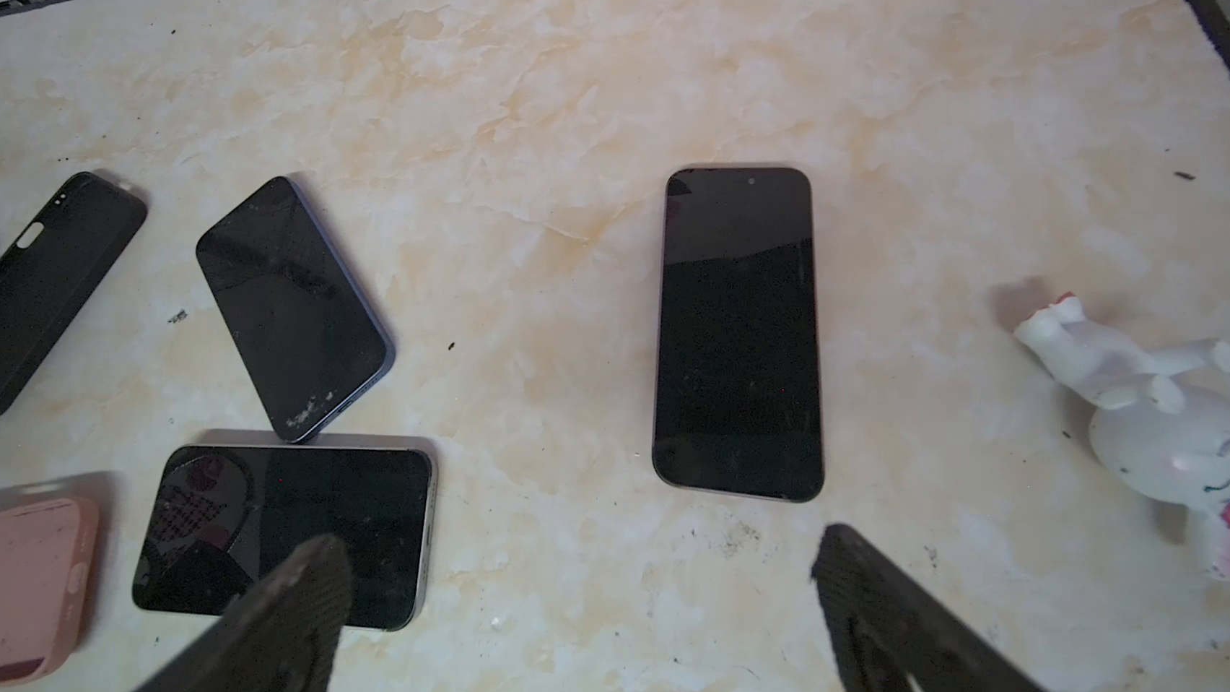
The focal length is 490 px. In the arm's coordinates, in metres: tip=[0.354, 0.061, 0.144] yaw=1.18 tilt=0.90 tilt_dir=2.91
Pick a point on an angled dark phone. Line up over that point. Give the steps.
Angled dark phone: at (294, 306)
Going straight down, the gripper lands at: (630, 528)
Offset right in the image ~ -0.181 m
Offset up in the image ~ 0.104 m
Image right, in the arm's axes = (cos(yaw), sin(yaw)) = (cos(1.18), sin(1.18)) = (0.381, 0.925)
Image up, in the arm's axes = (-sin(yaw), cos(yaw)) = (-0.925, 0.381)
Move = offset right * image right + offset up * image up = -0.181 * (0.381, 0.925) + 0.104 * (-0.925, 0.381) = (-0.165, -0.128) m
New position = tip + move = (0.354, 0.061) + (-0.165, -0.128) = (0.189, -0.067) m
Length of the move = sqrt((-0.165)**2 + (-0.128)**2) = 0.209 m
Already lined up (within 0.02 m)? 0.209 >= 0.02, so no
